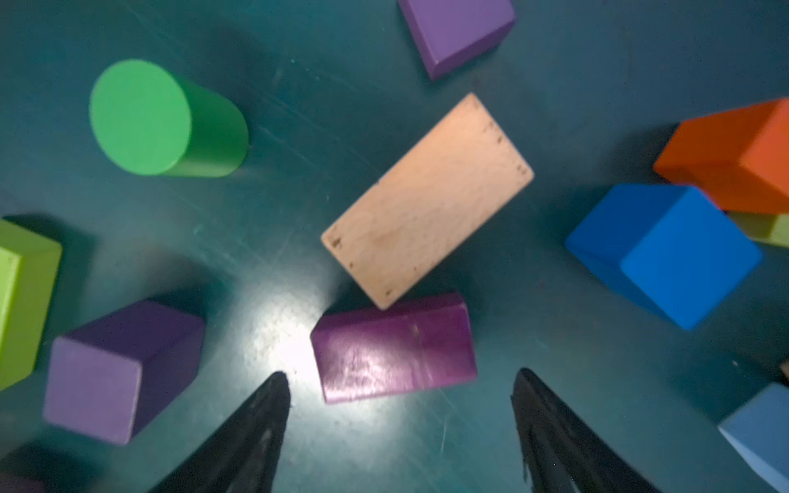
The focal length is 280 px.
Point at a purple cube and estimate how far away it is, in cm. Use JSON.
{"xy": [124, 363], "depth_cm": 8.7}
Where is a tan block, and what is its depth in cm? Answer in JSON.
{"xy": [461, 173], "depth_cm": 7.7}
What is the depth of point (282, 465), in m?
0.124
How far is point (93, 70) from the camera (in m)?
0.104
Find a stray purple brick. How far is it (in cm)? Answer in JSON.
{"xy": [456, 28], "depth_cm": 8.6}
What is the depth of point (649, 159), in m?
0.103
